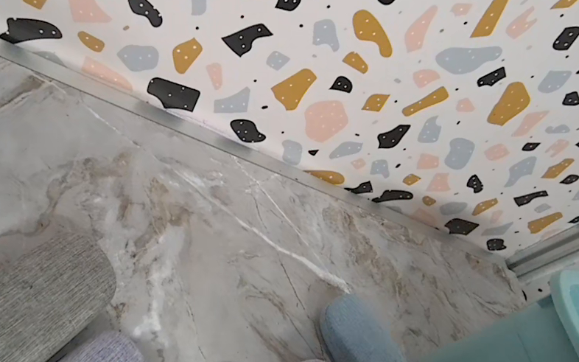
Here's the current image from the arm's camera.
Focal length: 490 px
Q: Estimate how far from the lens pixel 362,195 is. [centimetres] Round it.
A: About 69 cm
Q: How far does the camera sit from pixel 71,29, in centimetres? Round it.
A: About 42 cm
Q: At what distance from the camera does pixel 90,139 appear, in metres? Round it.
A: About 0.41 m
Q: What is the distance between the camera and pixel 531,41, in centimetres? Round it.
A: About 53 cm
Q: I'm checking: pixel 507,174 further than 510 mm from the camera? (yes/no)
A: Yes
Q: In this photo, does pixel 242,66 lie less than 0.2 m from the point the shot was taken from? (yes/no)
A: No
